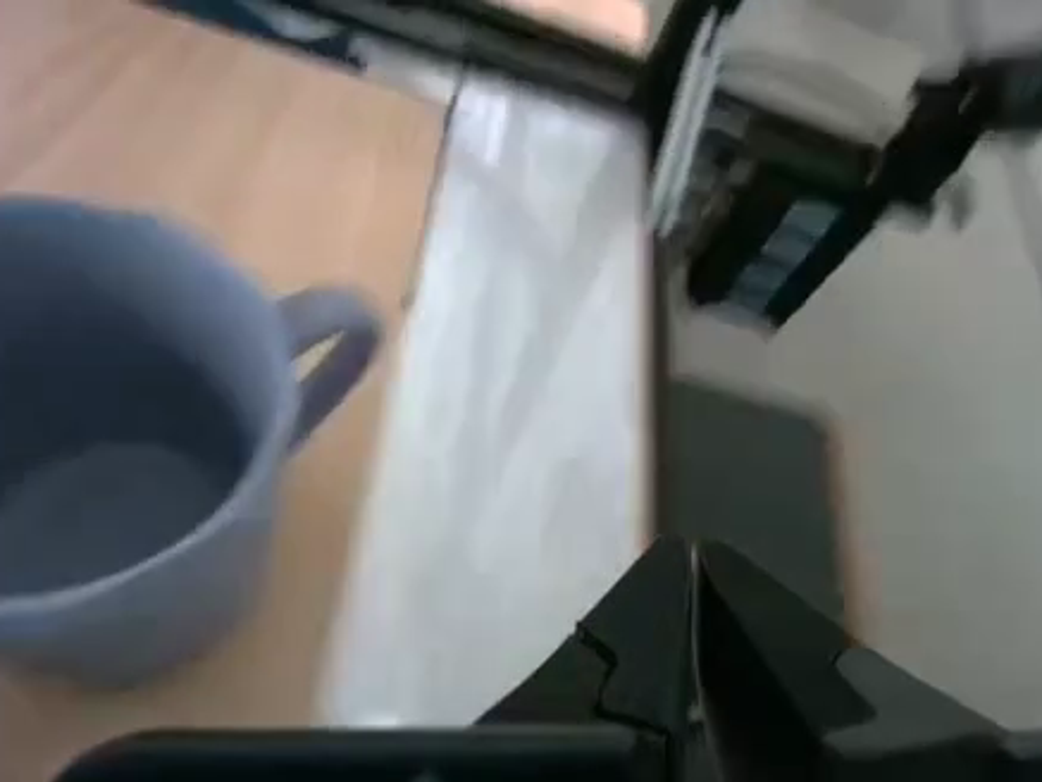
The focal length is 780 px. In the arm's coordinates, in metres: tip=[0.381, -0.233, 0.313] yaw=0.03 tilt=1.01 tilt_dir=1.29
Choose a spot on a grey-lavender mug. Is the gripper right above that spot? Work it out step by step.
Grey-lavender mug: at (87, 408)
Going straight down, the gripper lands at: (430, 769)
Gap right in the image ≈ -0.113 m
Gap up in the image ≈ 0.080 m
Image right, in the arm's axes = (cos(yaw), sin(yaw)) = (cos(0.03), sin(0.03)) = (1.000, 0.030)
Image up, in the arm's axes = (-sin(yaw), cos(yaw)) = (-0.030, 1.000)
Move = gap right · image right + gap up · image up = -0.113 · (1.000, 0.030) + 0.080 · (-0.030, 1.000) = (-0.115, 0.077) m
New position = tip + move = (0.381, -0.233) + (-0.115, 0.077) = (0.266, -0.156) m
Length of the move = √((-0.115)² + 0.077²) = 0.138 m
Lined up (within 0.02 m)? 0.138 ≥ 0.02, so no
